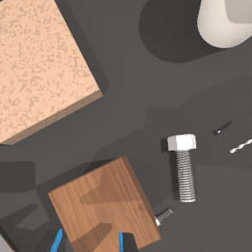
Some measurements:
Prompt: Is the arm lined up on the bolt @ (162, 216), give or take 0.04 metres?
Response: no

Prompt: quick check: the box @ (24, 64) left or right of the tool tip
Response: Left.

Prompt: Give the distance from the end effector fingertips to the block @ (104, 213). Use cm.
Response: I estimate 3 centimetres.

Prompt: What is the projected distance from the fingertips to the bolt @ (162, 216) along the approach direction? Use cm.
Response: Roughly 10 centimetres ahead of the tips.

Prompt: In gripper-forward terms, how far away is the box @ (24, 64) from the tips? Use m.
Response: Roughly 0.14 metres.

